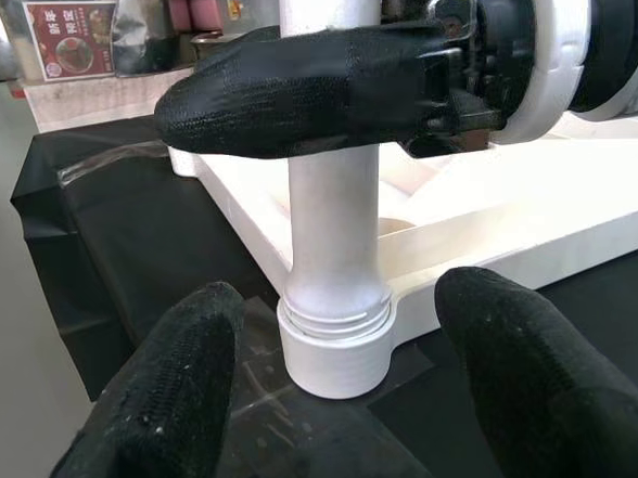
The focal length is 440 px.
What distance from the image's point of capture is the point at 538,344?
6.8 cm

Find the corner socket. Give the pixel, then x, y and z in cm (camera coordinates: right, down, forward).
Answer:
(336, 352), at (0.8, 5.1, 19.6)

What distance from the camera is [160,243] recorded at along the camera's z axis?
333 millimetres

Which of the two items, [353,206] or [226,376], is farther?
[353,206]

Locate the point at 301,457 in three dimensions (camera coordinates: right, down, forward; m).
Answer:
(-0.007, 0.091, 0.183)

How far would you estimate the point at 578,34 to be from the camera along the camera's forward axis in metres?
0.105

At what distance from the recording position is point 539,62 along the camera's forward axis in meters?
0.108

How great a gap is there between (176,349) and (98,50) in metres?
1.270

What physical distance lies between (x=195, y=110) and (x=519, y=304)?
3.00 inches

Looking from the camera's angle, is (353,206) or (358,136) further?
(353,206)

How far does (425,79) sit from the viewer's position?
0.101m

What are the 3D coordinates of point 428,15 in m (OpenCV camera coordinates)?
(0.026, -0.054, 0.106)

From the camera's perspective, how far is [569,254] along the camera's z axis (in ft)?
0.839

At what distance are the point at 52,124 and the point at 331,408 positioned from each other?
1.141m

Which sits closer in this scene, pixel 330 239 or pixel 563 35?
pixel 563 35

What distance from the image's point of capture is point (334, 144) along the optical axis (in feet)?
0.349

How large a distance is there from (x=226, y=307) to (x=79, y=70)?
4.100 ft

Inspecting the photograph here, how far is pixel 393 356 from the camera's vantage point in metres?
0.227
